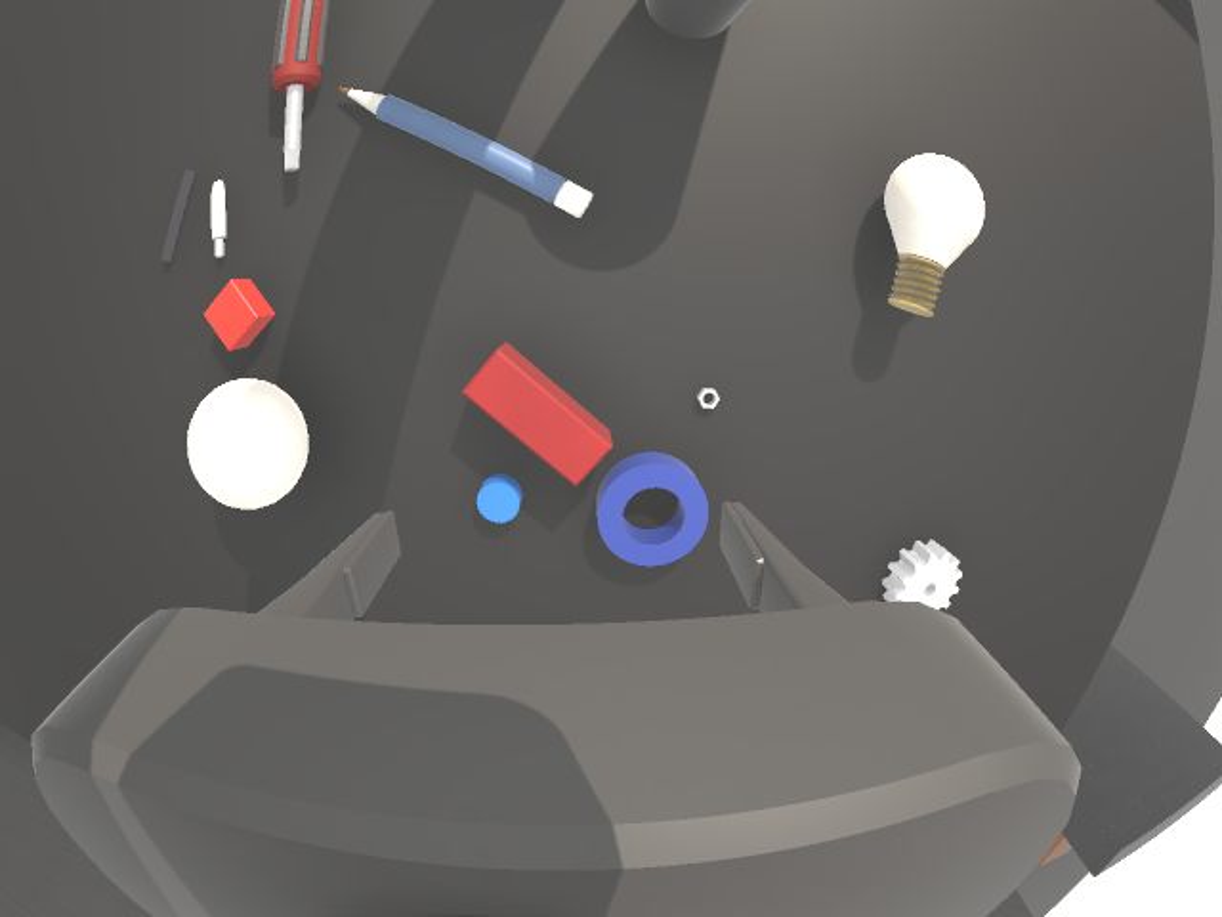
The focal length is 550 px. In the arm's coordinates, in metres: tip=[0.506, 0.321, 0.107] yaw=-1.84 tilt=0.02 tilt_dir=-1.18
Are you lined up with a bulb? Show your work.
Bulb: pixel (930, 224)
Spot straight below the gripper: (565, 424)
Offset right in the image ≈ 0.174 m
Offset up in the image ≈ 0.097 m
Image right, in the arm's axes = (cos(yaw), sin(yaw)) = (cos(-1.84), sin(-1.84)) = (-0.266, -0.964)
Image up, in the arm's axes = (-sin(yaw), cos(yaw)) = (0.964, -0.266)
Move = offset right × image right + offset up × image up = 0.174 × (-0.266, -0.964) + 0.097 × (0.964, -0.266) = (0.047, -0.194) m
Goal = tip + move = (0.506, 0.321) + (0.047, -0.194) = (0.553, 0.127) m
Length of the move = √(0.047² + (-0.194)²) = 0.200 m
Lined up (within 0.02 m)? 0.200 ≥ 0.02, so no
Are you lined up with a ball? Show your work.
Ball: pixel (247, 444)
Spot straight below the gripper: (565, 424)
Offset right in the image ≈ -0.148 m
Offset up in the image ≈ 0.005 m (measured parallel to the ground, though from here the point appears below the landing spot)
Image right, in the arm's axes = (cos(yaw), sin(yaw)) = (cos(-1.84), sin(-1.84)) = (-0.266, -0.964)
Image up, in the arm's axes = (-sin(yaw), cos(yaw)) = (0.964, -0.266)
Move = offset right × image right + offset up × image up = -0.148 × (-0.266, -0.964) + 0.005 × (0.964, -0.266) = (0.044, 0.141) m
Goal = tip + move = (0.506, 0.321) + (0.044, 0.141) = (0.550, 0.462) m
Length of the move = √(0.044² + 0.141²) = 0.148 m
Lined up (within 0.02 m)? 0.148 ≥ 0.02, so no
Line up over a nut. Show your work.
Nut: pixel (713, 402)
Spot straight below the gripper: (565, 424)
Offset right in the image ≈ 0.074 m
Offset up in the image ≈ 0.001 m
Image right, in the arm's axes = (cos(yaw), sin(yaw)) = (cos(-1.84), sin(-1.84)) = (-0.266, -0.964)
Image up, in the arm's axes = (-sin(yaw), cos(yaw)) = (0.964, -0.266)
Move = offset right × image right + offset up × image up = 0.074 × (-0.266, -0.964) + 0.001 × (0.964, -0.266) = (-0.019, -0.072) m
Goal = tip + move = (0.506, 0.321) + (-0.019, -0.072) = (0.487, 0.249) m
Length of the move = √((-0.019)² + (-0.072)²) = 0.074 m
Lined up already (within 0.02 m)? 0.074 ≥ 0.02, so no
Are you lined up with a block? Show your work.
Block: pixel (539, 413)
Spot straight below the gripper: (565, 424)
Offset right in the image ≈ -0.012 m
Offset up in the image ≈ 0.005 m
Image right, in the arm's axes = (cos(yaw), sin(yaw)) = (cos(-1.84), sin(-1.84)) = (-0.266, -0.964)
Image up, in the arm's axes = (-sin(yaw), cos(yaw)) = (0.964, -0.266)
Move = offset right × image right + offset up × image up = -0.012 × (-0.266, -0.964) + 0.005 × (0.964, -0.266) = (0.008, 0.010) m
Goal = tip + move = (0.506, 0.321) + (0.008, 0.010) = (0.514, 0.331) m
Length of the move = √(0.008² + 0.010²) = 0.013 m
Lined up (within 0.02 m)? 0.013 < 0.02, so yes
